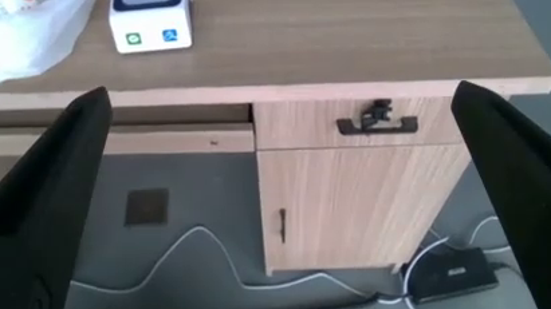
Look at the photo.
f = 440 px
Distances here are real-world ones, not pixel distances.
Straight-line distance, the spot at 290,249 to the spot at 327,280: 18.6 cm.
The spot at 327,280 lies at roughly 111.4 cm from the camera.
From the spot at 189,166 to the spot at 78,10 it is 74.1 cm.
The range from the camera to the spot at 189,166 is 123.2 cm.
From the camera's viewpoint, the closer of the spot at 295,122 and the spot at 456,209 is the spot at 295,122.
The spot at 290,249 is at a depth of 99.0 cm.
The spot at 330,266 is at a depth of 110.8 cm.
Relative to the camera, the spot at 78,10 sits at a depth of 52.3 cm.
